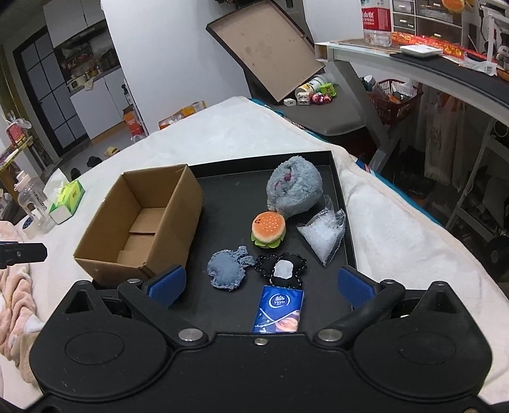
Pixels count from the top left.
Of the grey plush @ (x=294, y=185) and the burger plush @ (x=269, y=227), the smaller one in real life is the burger plush.
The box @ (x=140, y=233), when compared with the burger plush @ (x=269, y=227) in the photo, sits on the left.
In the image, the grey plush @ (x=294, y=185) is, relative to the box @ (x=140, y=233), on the right.
